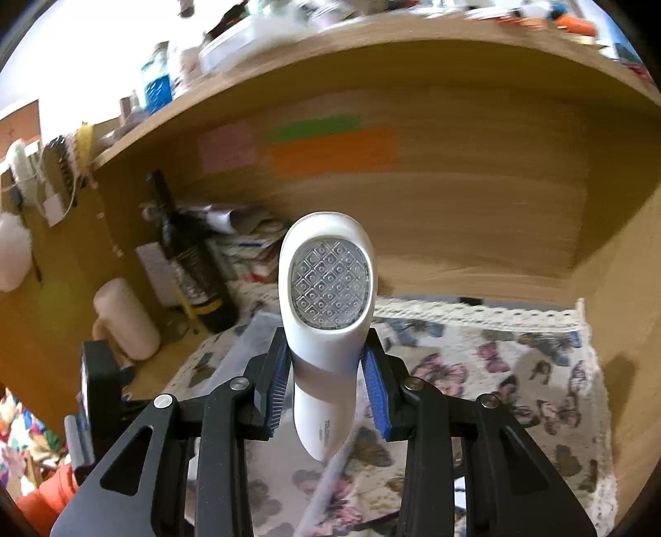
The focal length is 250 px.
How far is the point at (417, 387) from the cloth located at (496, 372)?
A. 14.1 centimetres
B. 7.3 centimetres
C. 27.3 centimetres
C
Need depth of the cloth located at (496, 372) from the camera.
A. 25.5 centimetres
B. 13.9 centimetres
A
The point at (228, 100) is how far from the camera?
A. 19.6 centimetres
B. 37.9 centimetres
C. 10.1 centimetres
A
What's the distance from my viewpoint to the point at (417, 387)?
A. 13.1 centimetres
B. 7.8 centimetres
B
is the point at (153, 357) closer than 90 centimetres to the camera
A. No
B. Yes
B
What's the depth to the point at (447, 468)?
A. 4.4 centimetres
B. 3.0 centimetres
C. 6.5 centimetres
A
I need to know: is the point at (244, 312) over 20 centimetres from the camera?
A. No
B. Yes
B
